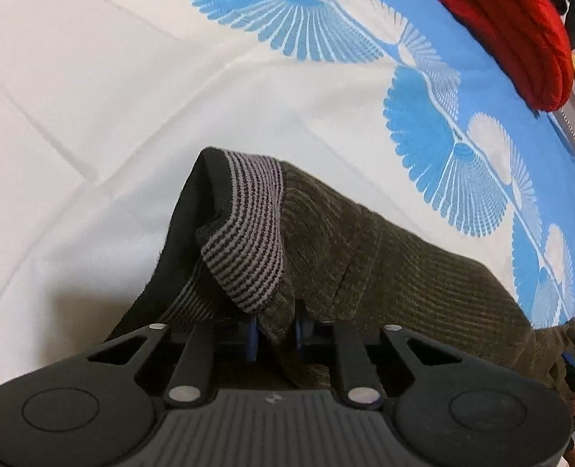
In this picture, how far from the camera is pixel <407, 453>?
4.1 cm
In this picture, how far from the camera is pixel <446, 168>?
32.5 cm
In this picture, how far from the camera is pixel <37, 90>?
16.1 cm
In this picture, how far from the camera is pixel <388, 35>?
34.6 cm
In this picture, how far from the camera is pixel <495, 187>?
37.6 cm
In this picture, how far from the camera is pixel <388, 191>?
27.3 cm
